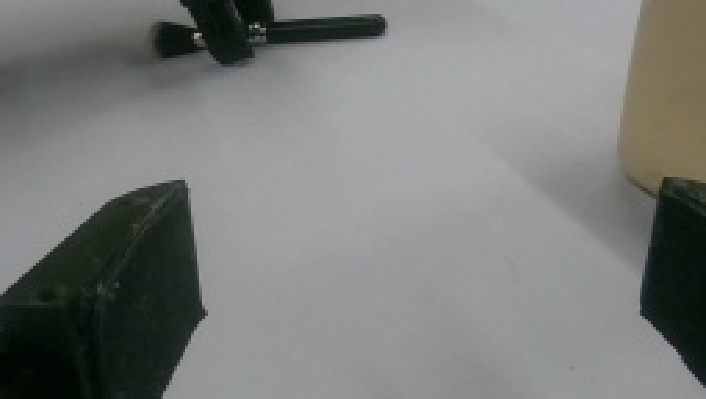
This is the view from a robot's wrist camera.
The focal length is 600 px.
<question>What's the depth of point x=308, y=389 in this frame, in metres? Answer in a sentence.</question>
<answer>The distance between the lens and point x=308, y=389 is 0.201m.</answer>
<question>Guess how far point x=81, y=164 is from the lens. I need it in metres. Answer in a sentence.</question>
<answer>In this image, the depth of point x=81, y=164 is roughly 0.324m.</answer>
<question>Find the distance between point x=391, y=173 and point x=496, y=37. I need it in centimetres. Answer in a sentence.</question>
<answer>The distance of point x=391, y=173 from point x=496, y=37 is about 13.0cm.</answer>
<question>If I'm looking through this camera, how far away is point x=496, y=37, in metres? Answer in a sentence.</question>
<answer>The camera is separated from point x=496, y=37 by 0.354m.</answer>
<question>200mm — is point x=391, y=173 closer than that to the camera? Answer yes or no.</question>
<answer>no</answer>
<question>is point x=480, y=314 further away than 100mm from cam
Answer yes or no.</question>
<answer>yes</answer>
